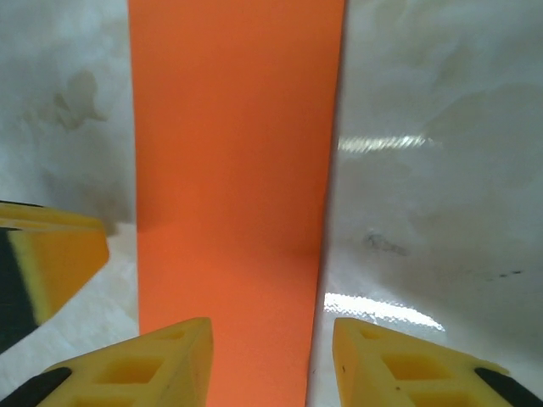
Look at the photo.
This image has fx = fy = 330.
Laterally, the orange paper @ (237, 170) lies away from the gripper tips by 1.4 cm to the left.
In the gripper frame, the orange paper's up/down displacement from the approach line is 2.8 cm up.
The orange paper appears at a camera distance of 13.0 cm.
